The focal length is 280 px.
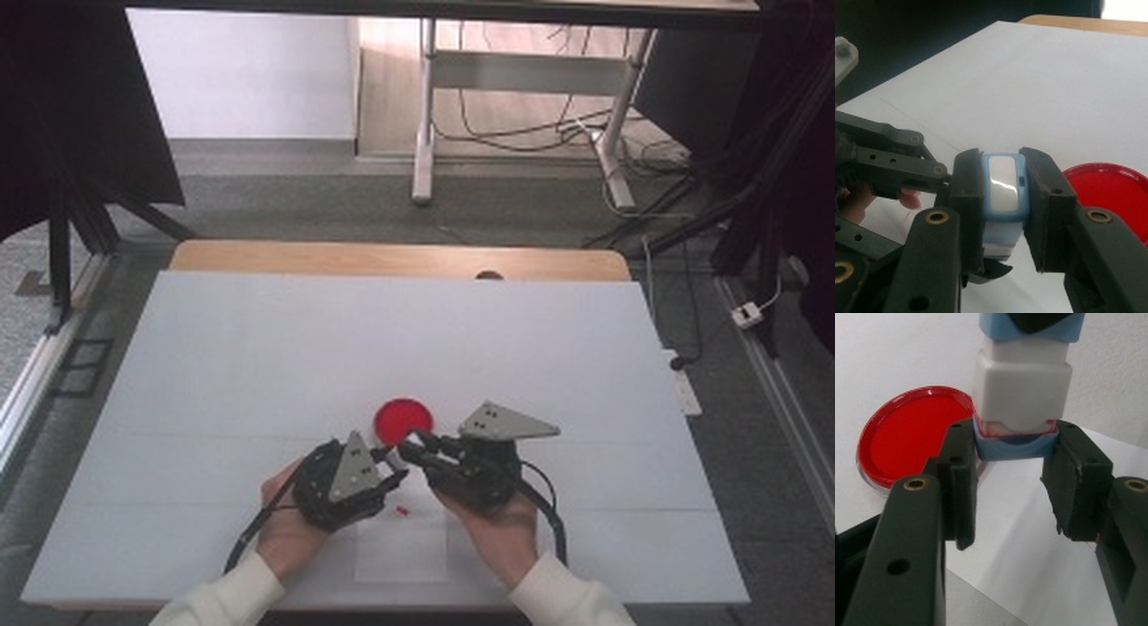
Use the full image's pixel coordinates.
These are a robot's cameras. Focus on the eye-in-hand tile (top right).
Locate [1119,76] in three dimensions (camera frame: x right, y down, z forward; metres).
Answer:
(0.145, -0.091, 0.328)

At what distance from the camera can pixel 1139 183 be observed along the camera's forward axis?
0.199 metres

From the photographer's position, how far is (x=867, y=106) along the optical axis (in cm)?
40.9

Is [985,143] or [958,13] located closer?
[985,143]

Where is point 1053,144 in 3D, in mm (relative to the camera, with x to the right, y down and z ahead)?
(58, -12, 269)

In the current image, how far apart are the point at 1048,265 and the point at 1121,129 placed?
218 mm

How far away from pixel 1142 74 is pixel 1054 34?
0.182 m

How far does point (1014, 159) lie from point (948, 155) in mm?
202

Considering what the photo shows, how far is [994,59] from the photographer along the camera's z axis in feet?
1.426

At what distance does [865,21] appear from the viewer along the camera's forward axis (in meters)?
0.907

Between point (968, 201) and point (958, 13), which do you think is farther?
point (958, 13)

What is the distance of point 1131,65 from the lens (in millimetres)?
339

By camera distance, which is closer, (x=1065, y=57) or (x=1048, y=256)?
(x=1048, y=256)

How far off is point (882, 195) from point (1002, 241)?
0.307 ft

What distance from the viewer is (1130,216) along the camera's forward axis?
0.604 ft

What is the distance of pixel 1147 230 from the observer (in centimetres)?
17.4

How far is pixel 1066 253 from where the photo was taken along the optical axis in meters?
0.077
